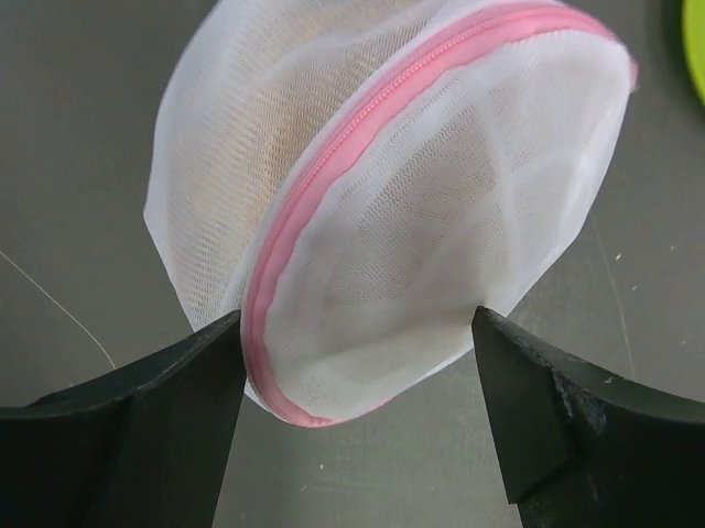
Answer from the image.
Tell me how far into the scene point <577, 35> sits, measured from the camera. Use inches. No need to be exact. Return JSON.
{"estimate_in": 4}
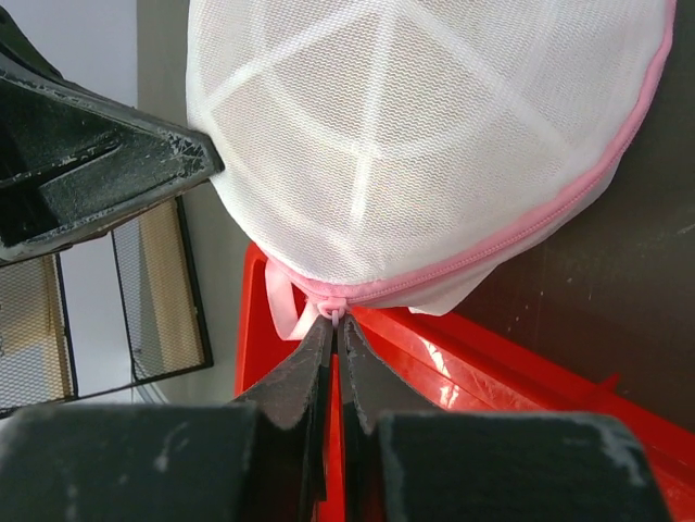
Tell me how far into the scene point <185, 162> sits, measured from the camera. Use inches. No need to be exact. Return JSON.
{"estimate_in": 6}
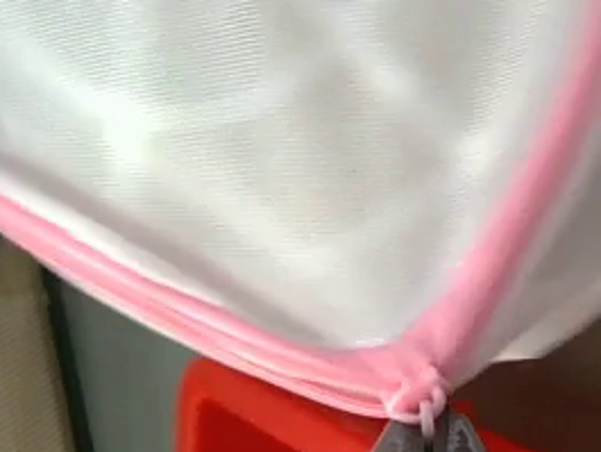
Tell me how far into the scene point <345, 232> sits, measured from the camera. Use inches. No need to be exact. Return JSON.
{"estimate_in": 6}
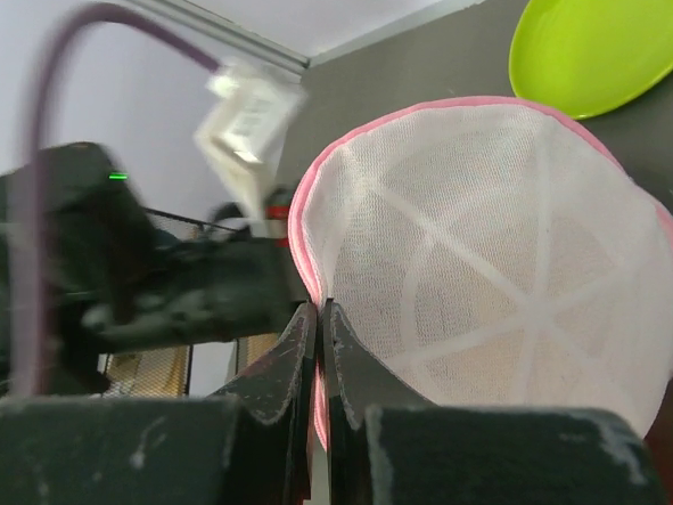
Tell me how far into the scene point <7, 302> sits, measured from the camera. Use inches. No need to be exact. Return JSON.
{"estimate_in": 9}
